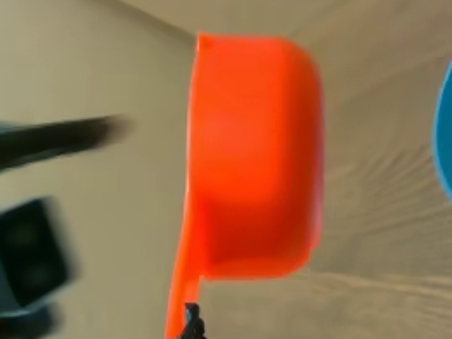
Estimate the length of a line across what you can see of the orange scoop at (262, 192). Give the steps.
Physical span ≈ 2.7 cm
Edge pixels: (187, 185), (322, 199)
Span in the image = √((322 − 187)² + (199 − 185)²) = 136 px
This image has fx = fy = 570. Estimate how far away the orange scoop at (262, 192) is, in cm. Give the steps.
Depth = focal length × physical span ÷ span in the image = 570 × 2.7 ÷ 136 = 11.3 cm
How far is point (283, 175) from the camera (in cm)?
10.8
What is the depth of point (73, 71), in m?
0.982
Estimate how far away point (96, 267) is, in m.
1.008
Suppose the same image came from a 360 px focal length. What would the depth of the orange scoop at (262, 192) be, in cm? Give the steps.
Depth = focal length × physical span ÷ span in the image = 360 × 2.7 ÷ 136 = 7.1 cm
